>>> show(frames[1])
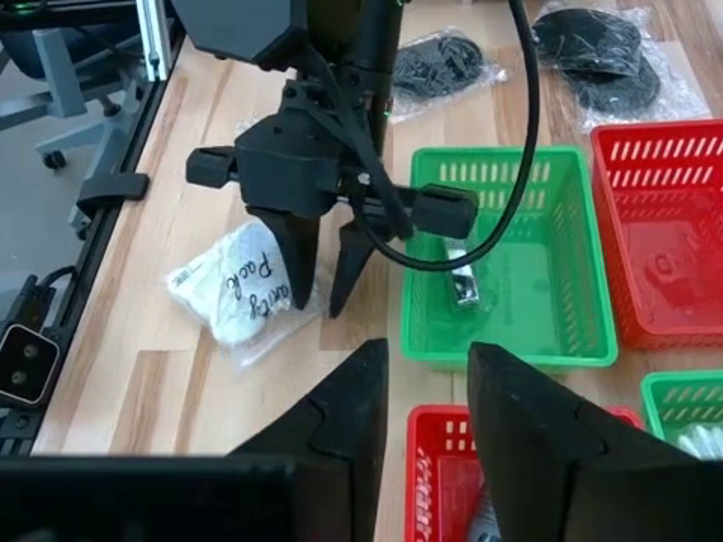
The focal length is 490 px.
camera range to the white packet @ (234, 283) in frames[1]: 0.340 m
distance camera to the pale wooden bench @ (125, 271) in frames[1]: 0.390 m
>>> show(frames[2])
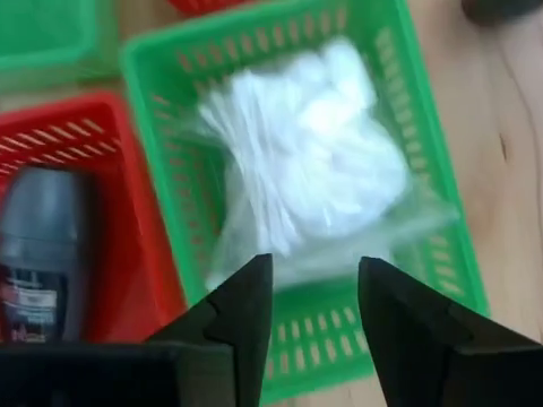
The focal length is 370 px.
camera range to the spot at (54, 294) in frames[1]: 0.387 m
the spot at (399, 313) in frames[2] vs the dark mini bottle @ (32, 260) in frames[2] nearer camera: the spot at (399, 313) in frames[2]
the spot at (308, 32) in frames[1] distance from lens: 0.212 m
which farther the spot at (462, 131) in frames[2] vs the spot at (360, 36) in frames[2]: the spot at (462, 131) in frames[2]
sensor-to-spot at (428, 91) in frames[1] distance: 0.443 m
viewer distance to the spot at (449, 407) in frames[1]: 0.244 m
